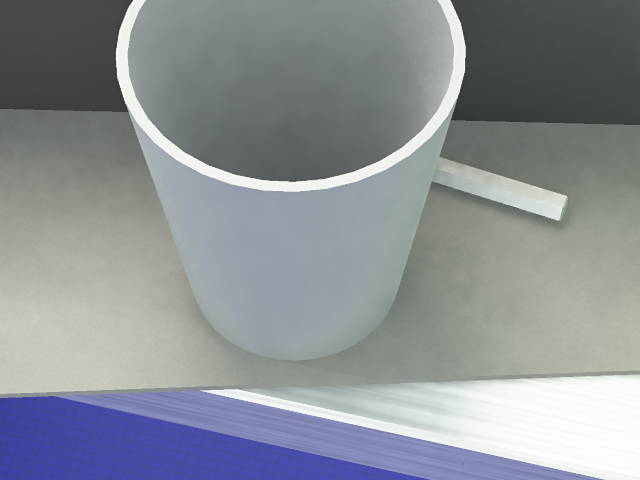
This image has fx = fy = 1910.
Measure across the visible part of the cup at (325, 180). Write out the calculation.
Real span ≈ 7.4 cm
Edge pixels: (153, 180), (431, 180)
Apparent span = 431 − 153 = 278 px
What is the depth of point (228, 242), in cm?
50.6
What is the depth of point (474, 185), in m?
0.595
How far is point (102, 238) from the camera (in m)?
0.591
